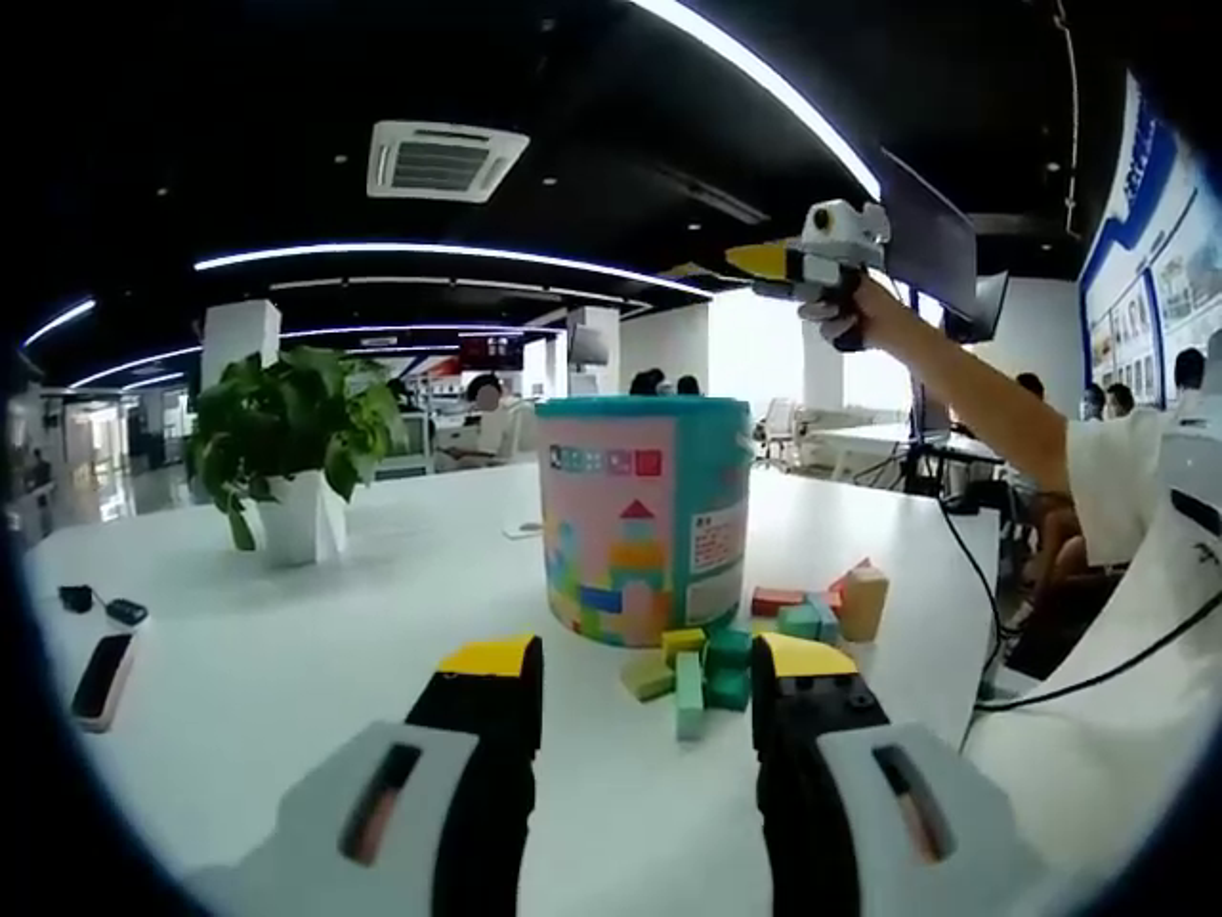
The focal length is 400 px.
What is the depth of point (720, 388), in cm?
577.8
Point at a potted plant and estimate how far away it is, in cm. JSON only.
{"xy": [298, 428], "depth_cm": 34.9}
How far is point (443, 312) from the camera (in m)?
5.948
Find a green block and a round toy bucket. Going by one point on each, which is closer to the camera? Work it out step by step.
Green block: pixel (690, 679), depth ~ 23.2 cm
Round toy bucket: pixel (642, 476), depth ~ 28.8 cm
Compare the depths: 23.2 < 28.8
Closer to the camera: green block
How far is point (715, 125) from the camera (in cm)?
205.4
